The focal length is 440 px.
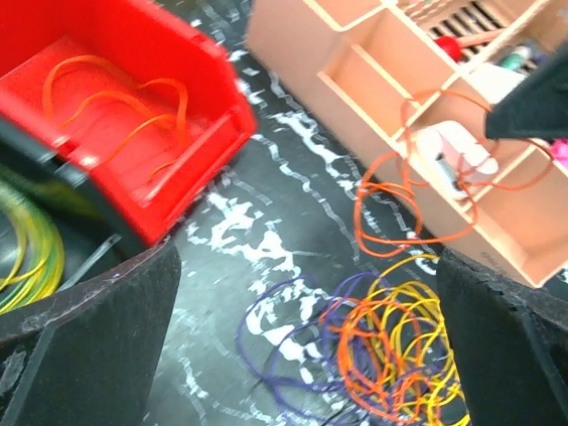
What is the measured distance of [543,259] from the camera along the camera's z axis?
35.3 centimetres

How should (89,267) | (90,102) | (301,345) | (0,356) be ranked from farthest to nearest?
(90,102) → (301,345) → (89,267) → (0,356)

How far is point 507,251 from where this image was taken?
0.381 metres

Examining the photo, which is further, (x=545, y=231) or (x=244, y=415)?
(x=545, y=231)

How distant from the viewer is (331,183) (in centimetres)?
36.2

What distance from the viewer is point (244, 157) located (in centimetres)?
35.1

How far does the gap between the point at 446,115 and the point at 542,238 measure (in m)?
0.136

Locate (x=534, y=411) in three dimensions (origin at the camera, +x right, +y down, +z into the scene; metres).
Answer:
(0.049, 0.039, 0.083)

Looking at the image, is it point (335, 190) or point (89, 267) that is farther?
point (335, 190)

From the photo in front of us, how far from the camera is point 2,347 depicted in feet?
0.231

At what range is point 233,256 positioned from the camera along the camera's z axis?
1.034 ft

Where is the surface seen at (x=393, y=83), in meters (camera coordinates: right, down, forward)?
(0.088, -0.104, 0.342)

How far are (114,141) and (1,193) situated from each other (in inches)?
3.12

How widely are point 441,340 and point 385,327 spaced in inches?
1.92

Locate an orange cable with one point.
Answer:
(113,92)

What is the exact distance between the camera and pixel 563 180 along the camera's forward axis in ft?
1.047

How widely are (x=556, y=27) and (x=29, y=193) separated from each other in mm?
557

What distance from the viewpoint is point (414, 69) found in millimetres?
356
